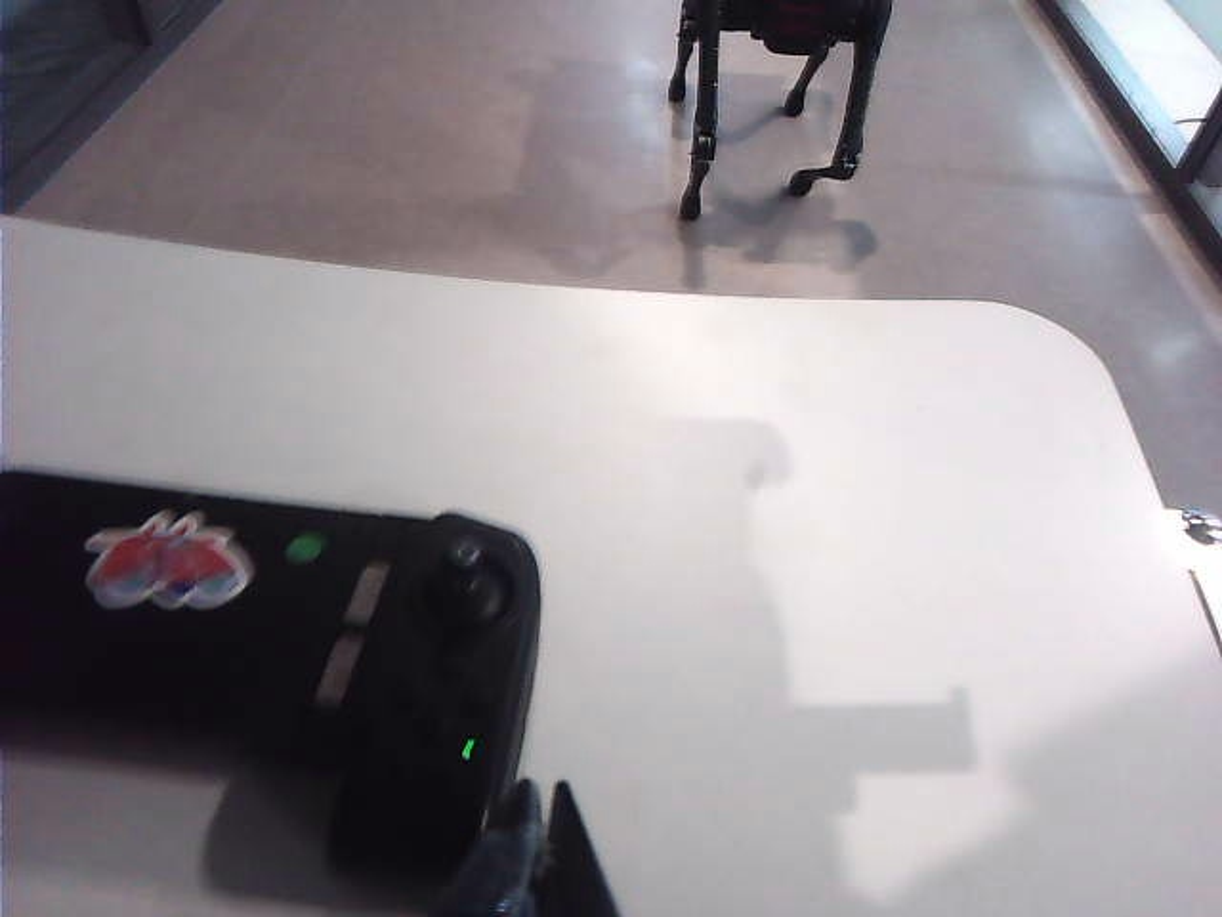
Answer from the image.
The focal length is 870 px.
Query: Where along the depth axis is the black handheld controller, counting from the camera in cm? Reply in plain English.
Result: I'd estimate 23.3 cm.
